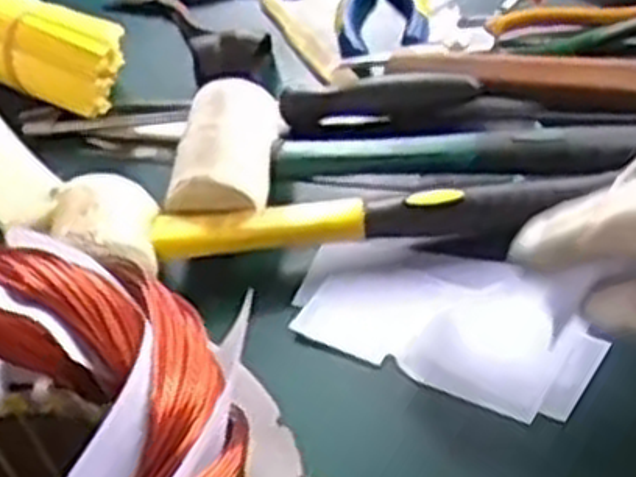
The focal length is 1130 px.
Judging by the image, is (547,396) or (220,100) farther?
(220,100)

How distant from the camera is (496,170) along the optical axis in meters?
0.548

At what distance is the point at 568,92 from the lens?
0.575 metres

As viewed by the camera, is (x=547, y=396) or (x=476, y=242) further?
(x=476, y=242)

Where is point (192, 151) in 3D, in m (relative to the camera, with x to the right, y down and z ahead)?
(-0.060, -0.041, 0.546)

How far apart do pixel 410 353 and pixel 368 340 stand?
2.1 centimetres

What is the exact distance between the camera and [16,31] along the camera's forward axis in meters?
0.644

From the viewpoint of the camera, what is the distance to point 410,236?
0.525 meters

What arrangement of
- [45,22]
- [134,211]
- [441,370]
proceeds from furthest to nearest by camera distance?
[45,22]
[134,211]
[441,370]

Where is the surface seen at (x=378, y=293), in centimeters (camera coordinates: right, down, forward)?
(2.8, 2.5, 51.6)

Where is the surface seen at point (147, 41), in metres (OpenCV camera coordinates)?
(-0.108, -0.125, 0.729)

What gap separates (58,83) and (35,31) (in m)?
0.031

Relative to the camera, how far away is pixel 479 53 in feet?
1.990

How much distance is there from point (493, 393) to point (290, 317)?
0.338ft

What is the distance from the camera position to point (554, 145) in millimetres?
539

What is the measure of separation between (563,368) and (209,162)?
7.68 inches

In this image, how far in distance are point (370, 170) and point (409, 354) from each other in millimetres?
111

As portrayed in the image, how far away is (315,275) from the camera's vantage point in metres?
0.534

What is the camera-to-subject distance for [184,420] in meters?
0.265

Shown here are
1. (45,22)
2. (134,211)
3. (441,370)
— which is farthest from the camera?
(45,22)

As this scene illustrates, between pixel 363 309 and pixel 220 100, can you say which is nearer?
pixel 363 309

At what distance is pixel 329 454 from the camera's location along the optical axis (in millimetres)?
458
